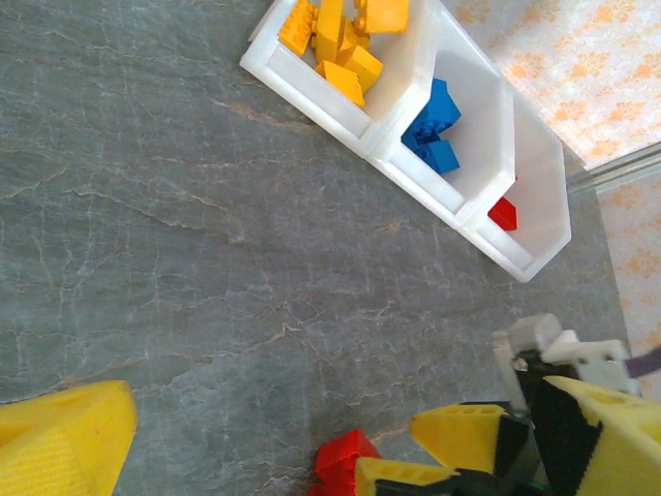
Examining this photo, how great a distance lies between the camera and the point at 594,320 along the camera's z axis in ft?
1.98

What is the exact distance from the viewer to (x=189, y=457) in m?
0.21

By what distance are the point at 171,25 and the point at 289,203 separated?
15.0 centimetres

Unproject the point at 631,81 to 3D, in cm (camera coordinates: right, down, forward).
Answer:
(49.2, -27.0, 64.6)

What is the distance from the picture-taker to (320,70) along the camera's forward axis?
0.33 m

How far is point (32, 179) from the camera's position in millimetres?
206

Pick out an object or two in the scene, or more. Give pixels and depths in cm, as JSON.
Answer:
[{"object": "tray", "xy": [311, 95], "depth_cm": 30.1}]

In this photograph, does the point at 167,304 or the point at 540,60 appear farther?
the point at 540,60

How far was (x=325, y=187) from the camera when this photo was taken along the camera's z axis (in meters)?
0.33

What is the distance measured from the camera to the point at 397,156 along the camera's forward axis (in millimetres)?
339

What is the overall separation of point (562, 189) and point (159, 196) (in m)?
0.42

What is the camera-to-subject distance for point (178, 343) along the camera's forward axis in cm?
22.7

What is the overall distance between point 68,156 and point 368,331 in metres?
0.23

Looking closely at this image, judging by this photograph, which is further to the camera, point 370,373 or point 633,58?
point 633,58

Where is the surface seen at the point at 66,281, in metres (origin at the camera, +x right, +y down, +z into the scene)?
(-0.130, 0.016, 0.202)

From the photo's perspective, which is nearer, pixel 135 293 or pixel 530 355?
pixel 530 355

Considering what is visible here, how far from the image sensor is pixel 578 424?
77 millimetres

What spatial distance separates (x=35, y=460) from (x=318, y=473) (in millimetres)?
214
